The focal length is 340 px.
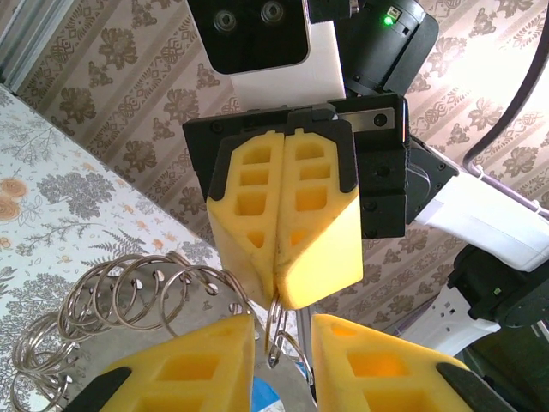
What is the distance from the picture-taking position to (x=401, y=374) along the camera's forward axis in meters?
0.062

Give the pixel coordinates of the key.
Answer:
[274, 354]

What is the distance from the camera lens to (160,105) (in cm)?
62.6

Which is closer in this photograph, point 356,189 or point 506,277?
point 356,189

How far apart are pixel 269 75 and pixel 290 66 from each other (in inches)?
0.52

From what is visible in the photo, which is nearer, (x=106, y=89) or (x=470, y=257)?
(x=470, y=257)

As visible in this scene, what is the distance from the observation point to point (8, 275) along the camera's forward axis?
0.349 metres

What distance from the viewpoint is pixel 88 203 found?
50.5cm

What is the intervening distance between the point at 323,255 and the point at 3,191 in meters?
0.474

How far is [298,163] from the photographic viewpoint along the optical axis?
0.116 meters

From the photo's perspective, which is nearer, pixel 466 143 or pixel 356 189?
pixel 356 189

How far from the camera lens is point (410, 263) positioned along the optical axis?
79.9 cm

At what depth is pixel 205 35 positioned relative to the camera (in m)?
0.126

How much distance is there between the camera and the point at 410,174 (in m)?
0.230

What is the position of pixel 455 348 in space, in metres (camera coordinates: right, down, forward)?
(0.225, 0.181, 0.420)

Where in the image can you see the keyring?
(137, 288)

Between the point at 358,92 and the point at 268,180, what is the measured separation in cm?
12.3

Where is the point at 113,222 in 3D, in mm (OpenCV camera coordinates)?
(-255, 25, 517)

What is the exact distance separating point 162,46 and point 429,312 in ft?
1.972
